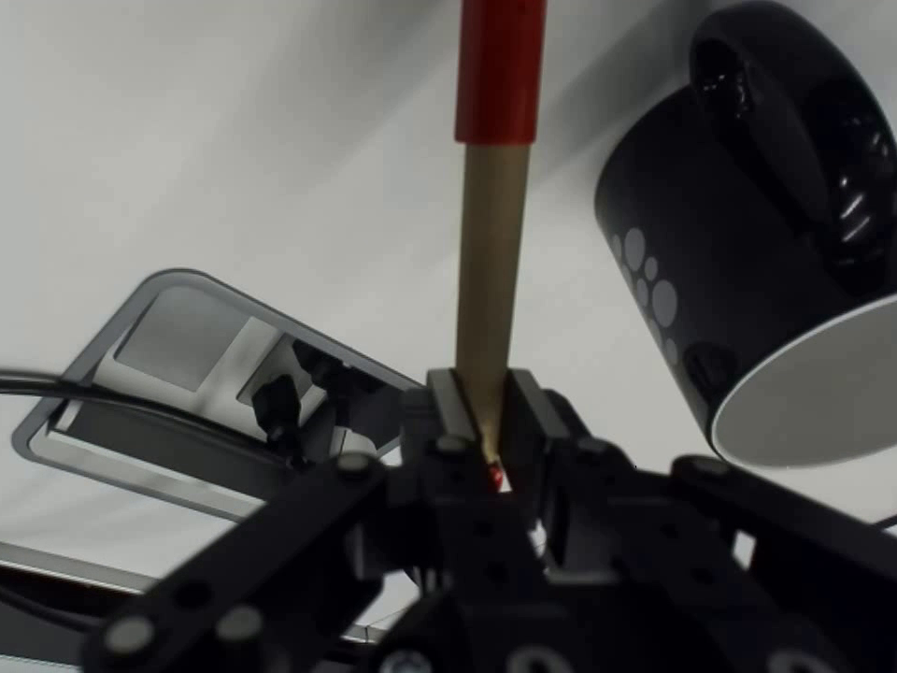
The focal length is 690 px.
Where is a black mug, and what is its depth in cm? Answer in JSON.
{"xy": [775, 216], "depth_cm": 17.8}
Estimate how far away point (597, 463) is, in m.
0.124
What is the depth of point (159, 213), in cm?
24.1
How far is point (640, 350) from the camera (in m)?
0.321
